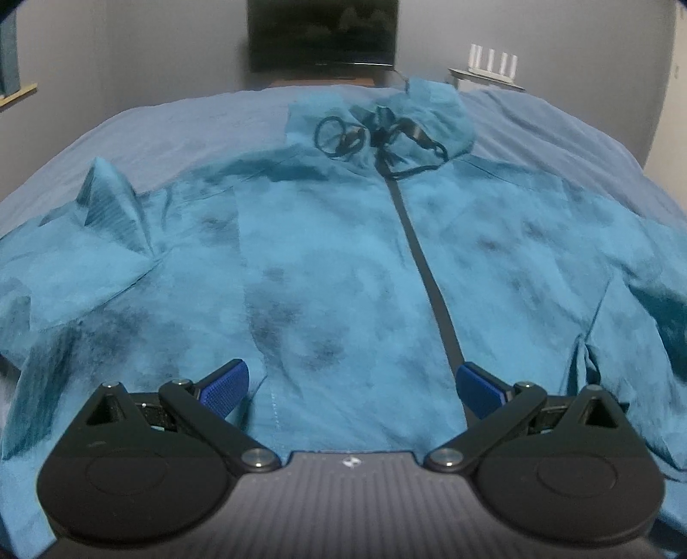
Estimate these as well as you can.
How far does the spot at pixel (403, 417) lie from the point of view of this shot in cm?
22.8 centimetres
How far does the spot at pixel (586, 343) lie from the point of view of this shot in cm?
25.9 centimetres
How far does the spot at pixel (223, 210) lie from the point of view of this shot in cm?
38.6 centimetres
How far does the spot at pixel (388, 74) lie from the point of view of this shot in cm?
156.4 centimetres
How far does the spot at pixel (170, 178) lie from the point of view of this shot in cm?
43.9 centimetres
